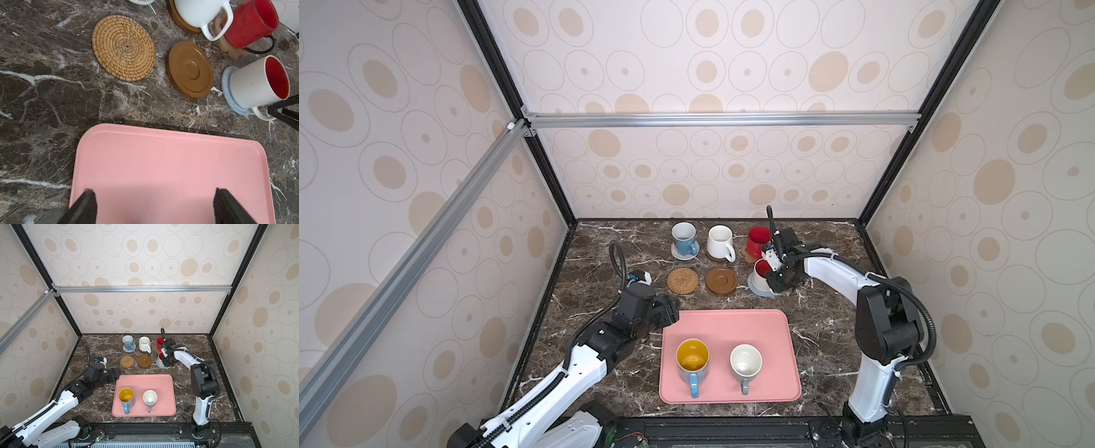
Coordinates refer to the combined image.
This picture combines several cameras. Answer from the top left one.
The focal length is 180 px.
The side of the gripper that the pink tray @ x=164, y=160 is on is the right.
The axial distance from the jaws to the pink tray @ x=164, y=160 is 15 cm.
